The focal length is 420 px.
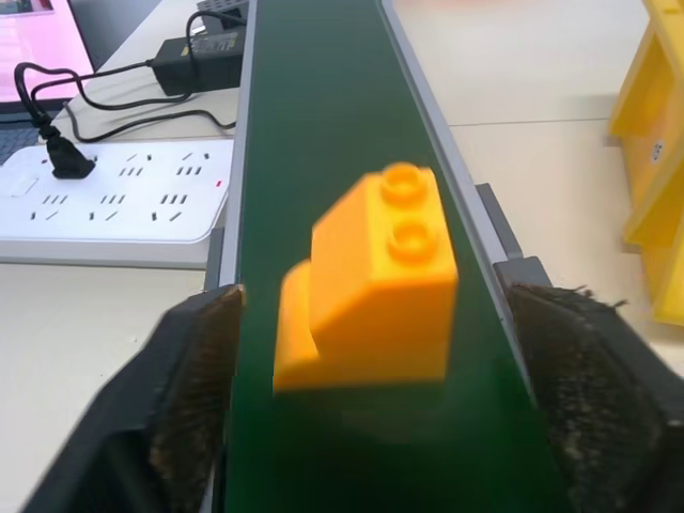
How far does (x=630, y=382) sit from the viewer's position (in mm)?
61

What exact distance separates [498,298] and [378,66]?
0.154m

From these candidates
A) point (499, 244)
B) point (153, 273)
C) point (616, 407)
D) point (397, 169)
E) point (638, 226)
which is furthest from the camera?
point (153, 273)

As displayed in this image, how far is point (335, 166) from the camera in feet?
0.578

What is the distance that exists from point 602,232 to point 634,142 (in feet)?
0.213

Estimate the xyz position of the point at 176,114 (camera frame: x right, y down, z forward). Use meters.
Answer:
(-0.145, -0.126, 0.372)

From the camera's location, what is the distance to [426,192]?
3.43 inches

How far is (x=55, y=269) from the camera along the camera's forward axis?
26.5 cm

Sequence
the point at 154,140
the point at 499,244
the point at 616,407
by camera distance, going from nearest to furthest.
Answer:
1. the point at 616,407
2. the point at 499,244
3. the point at 154,140

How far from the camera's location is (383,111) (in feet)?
0.653

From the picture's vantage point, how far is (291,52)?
247 millimetres

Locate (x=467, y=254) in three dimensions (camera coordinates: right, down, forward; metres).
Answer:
(0.042, -0.001, 0.141)

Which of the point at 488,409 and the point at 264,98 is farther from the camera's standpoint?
the point at 264,98

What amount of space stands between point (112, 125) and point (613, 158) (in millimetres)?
399

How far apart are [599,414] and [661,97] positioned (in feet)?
0.725

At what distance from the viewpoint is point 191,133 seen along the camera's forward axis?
355mm

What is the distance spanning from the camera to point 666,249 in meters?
0.186

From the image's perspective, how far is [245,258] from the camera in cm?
14.8

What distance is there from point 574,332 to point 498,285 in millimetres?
58

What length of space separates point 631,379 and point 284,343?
0.236ft

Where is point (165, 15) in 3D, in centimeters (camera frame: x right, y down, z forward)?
(-22.2, -30.5, 52.8)

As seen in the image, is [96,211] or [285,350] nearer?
[285,350]

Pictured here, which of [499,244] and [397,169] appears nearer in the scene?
[397,169]
